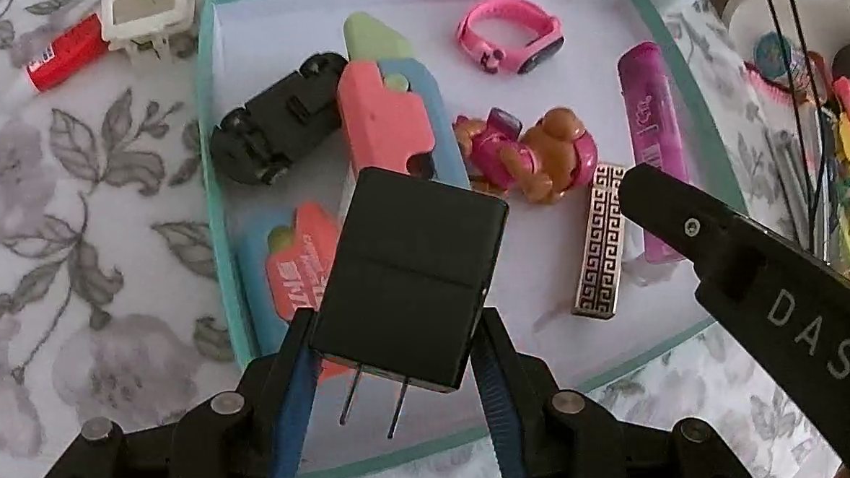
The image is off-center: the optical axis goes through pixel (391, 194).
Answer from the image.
What is the 3D position of the black plug adapter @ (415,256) relative to the camera, given as x, y, z in inches with axes x right, y down, z forward?

[0.2, 0.5, 4.3]

Tell me the coordinates of the white clip in the camera's frame of reference, where the axes are x right, y down, z forward, in inches.

[-5.2, -4.1, 7.6]

Measured from the camera, what are the coordinates of the pink tube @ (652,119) along x right, y down, z forward? Please use inches.

[3.6, -1.2, 5.2]

